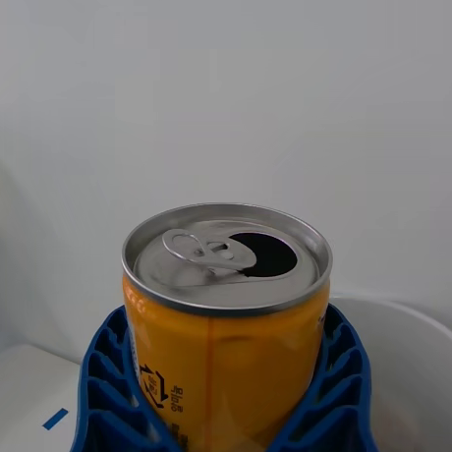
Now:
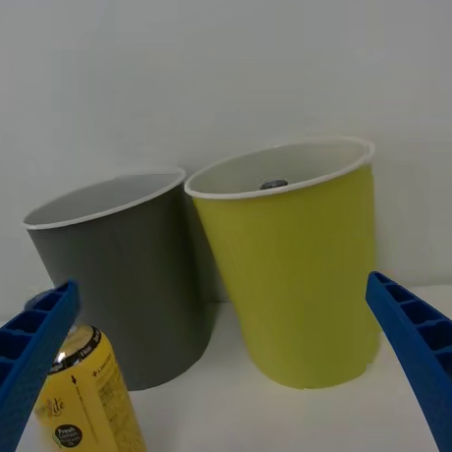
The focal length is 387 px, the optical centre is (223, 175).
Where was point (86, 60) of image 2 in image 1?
[315, 125]
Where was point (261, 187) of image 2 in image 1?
out of view
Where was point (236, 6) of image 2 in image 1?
out of view
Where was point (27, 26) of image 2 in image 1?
[231, 63]
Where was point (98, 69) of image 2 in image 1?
[332, 141]
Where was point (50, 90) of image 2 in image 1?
[250, 157]
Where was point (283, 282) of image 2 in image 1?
out of view
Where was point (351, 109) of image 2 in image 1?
out of view
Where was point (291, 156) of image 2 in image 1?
out of view
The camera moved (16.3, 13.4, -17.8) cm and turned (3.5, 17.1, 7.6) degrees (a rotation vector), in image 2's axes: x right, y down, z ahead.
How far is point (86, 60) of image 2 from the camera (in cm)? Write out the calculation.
Same point in image 1: (315, 125)
Lens distortion: small
Without the rotation = (315, 125) rotated by (-3.5, -17.1, -7.6) degrees = (192, 146)
Shift in x = 192 - 86 = 106 px
Pixels from centre = 192 - 223 = -31 px
Depth = (focal length · move right - pixels from centre · move ahead) / shift = (387 · 16.3 - (-31) · (-17.8)) / 106 = (6308.1 - 551.8) / 106 = 5756.3 / 106 = 54.3 cm
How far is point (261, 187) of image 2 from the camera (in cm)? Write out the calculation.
Same point in image 1: out of view, so can't triangulate
Depth ≈ 50.3 cm
